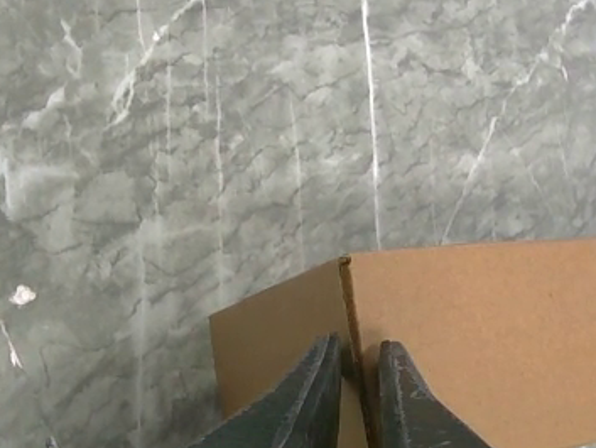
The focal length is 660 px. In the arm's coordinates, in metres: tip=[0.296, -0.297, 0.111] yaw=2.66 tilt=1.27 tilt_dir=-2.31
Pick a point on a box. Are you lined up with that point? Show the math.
Box: pixel (568, 345)
Spot straight below the gripper: (358, 353)
Error right in the image ≈ 0.063 m
Error up in the image ≈ 0.008 m
Image right, in the arm's axes = (cos(yaw), sin(yaw)) = (cos(2.66), sin(2.66)) = (-0.886, 0.463)
Image up, in the arm's axes = (-sin(yaw), cos(yaw)) = (-0.463, -0.886)
Move = error right × image right + error up × image up = 0.063 × (-0.886, 0.463) + 0.008 × (-0.463, -0.886) = (-0.060, 0.022) m
Goal = tip + move = (0.296, -0.297) + (-0.060, 0.022) = (0.236, -0.275) m
Length of the move = √((-0.060)² + 0.022²) = 0.064 m
Lined up (within 0.02 m)? 0.064 ≥ 0.02, so no
